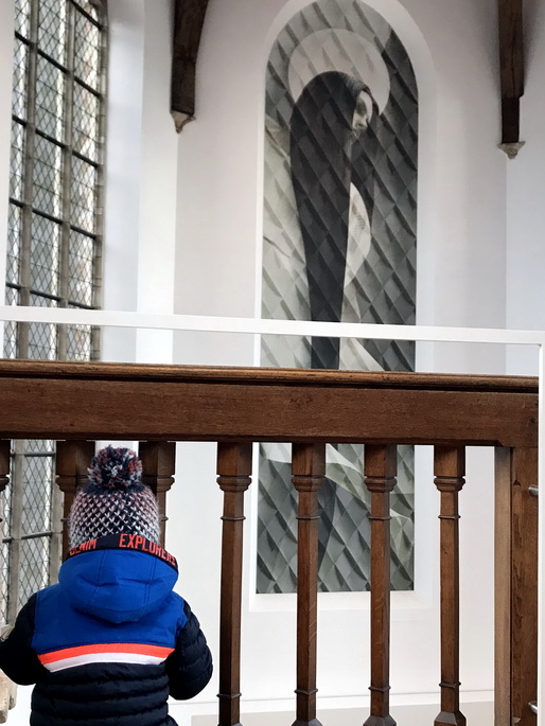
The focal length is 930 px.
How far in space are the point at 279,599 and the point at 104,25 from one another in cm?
345

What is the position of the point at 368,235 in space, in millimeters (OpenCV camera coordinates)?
(611, -806, 5956)

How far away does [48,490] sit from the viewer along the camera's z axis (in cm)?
488

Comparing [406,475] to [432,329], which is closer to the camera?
[432,329]

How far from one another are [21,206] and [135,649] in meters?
3.60

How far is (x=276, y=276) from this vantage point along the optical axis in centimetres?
572

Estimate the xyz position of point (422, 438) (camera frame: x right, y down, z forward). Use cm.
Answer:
(28, 14, 174)

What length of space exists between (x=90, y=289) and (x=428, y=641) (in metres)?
2.89

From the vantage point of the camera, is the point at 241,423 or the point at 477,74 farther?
the point at 477,74

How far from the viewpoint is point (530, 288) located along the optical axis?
19.1 ft

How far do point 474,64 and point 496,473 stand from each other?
15.5 feet

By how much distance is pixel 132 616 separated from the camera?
142 centimetres

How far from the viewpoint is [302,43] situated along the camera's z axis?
233 inches

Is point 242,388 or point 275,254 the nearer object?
point 242,388

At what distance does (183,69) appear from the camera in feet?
17.8

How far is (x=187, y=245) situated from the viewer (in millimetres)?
5461

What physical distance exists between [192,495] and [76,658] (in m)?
3.88

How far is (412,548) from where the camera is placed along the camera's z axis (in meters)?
5.85

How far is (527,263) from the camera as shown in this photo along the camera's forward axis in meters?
5.88

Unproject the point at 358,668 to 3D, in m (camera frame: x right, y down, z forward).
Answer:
(0.52, 1.82, 5.47)

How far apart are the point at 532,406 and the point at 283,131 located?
14.2 ft
